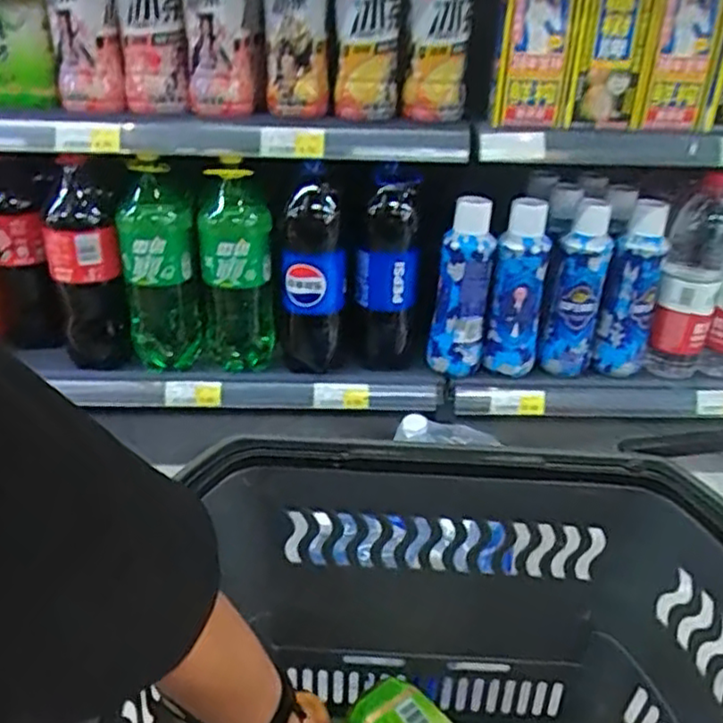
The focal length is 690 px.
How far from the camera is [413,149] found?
989 mm

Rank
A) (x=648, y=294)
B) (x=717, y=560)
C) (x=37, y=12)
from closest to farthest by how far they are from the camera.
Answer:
(x=717, y=560)
(x=37, y=12)
(x=648, y=294)

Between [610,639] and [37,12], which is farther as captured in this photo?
[37,12]

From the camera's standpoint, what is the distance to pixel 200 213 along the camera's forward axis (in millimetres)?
1014

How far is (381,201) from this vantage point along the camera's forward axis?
3.474 feet

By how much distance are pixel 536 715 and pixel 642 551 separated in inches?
9.89

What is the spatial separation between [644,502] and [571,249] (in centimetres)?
57.2

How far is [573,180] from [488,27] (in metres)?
0.322

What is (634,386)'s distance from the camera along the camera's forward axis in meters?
1.139

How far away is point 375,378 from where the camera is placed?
1111 mm

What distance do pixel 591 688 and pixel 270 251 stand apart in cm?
71.8

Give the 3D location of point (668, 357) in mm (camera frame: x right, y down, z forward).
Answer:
(517, -7, 1165)

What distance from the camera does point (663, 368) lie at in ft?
3.816

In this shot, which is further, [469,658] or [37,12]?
[37,12]

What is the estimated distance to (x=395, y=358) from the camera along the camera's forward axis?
1.120 metres

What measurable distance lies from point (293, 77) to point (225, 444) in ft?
1.839

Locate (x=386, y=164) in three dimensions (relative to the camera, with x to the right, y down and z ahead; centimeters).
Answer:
(3.7, -28.8, 100.9)

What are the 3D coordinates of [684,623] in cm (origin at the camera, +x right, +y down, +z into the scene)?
(27.0, 21.9, 57.7)

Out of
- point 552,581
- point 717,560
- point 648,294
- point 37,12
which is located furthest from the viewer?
point 648,294

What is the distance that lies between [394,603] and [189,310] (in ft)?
2.016

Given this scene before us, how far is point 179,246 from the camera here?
40.71 inches

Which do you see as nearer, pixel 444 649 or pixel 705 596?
pixel 705 596

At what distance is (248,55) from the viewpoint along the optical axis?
36.35 inches
